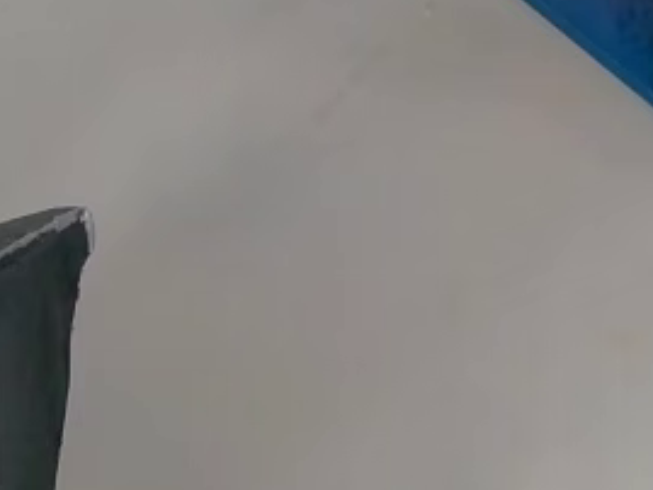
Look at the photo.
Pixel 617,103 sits 29.0 centimetres from the camera.
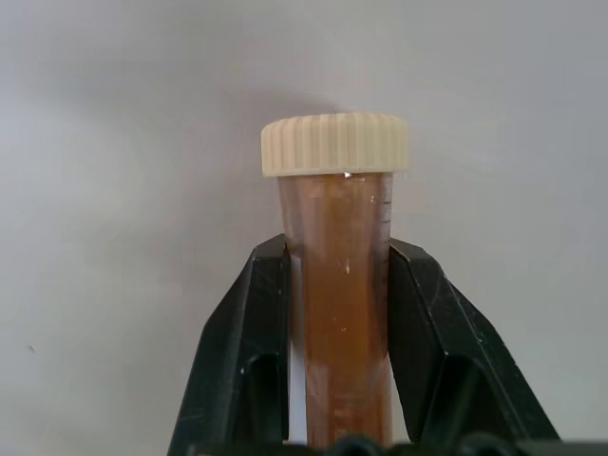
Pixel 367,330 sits 8.3 centimetres from the camera.
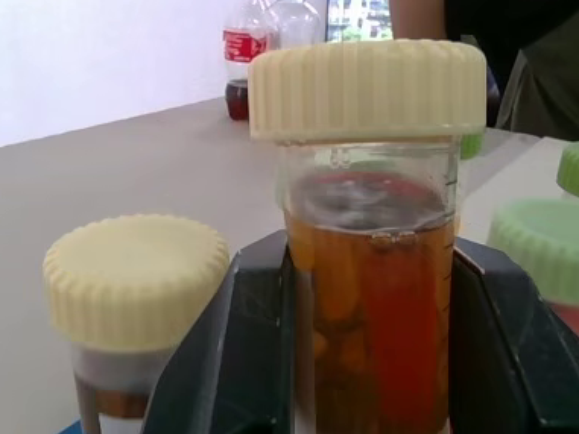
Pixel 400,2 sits 100.2 centimetres from the camera.
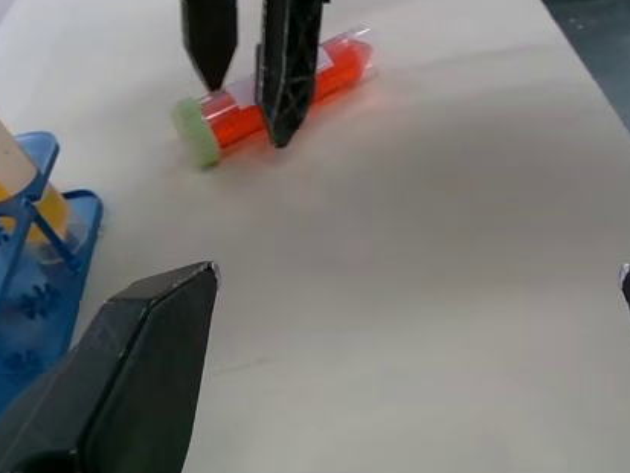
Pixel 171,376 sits 8.1 centimetres from the camera.
